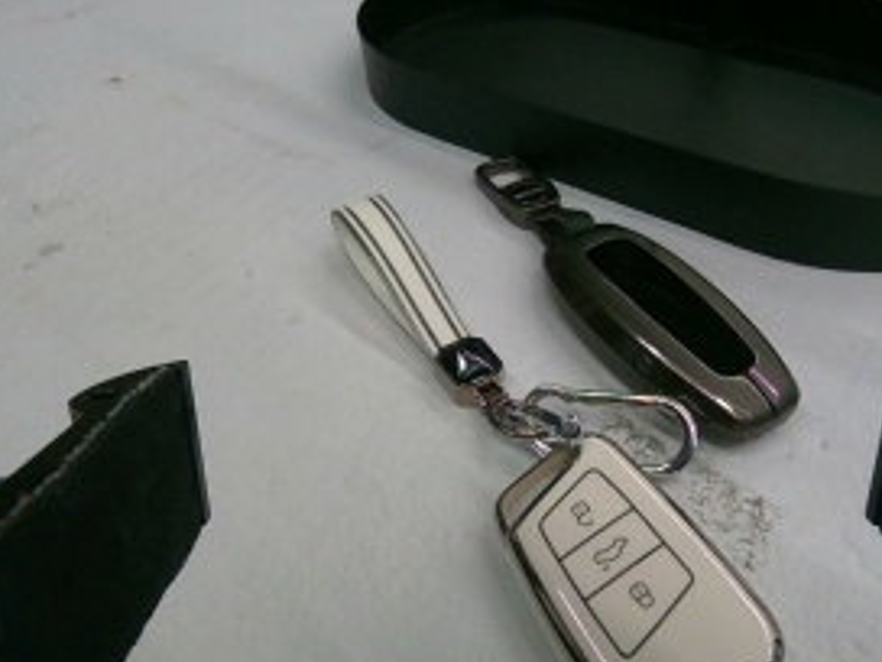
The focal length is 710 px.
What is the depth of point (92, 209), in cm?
28.0
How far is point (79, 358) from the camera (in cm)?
22.4
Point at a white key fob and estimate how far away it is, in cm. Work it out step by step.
Position in the image: (659, 621)
Edges: (564, 647), (703, 536)
Apparent size = sqrt((703 - 564)^2 + (647 - 536)^2) = 178 px
Physical size: about 3.8 cm
Distance = focal length * physical size / apparent size = 710 * 3.8 / 178 = 15.2 cm
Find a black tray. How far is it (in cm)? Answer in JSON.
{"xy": [834, 124], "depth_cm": 29.1}
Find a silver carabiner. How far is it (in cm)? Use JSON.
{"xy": [578, 397], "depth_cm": 18.8}
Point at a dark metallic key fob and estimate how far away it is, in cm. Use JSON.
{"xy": [659, 319], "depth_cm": 20.1}
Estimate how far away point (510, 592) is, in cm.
16.3
